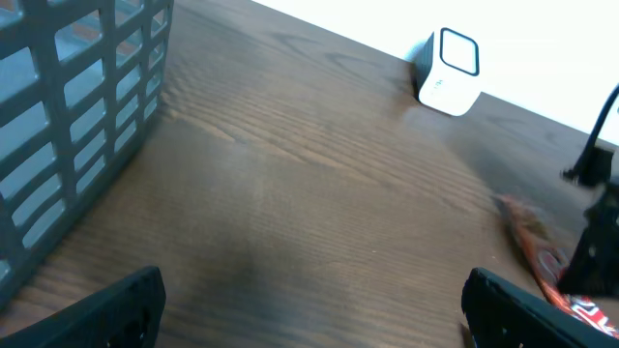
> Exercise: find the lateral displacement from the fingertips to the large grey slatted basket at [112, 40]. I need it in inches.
Left by 3.6in.
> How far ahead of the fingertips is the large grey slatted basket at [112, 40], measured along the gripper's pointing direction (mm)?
85mm.
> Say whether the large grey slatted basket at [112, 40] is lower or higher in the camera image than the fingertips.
Higher.
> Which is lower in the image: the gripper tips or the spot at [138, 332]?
The spot at [138, 332].
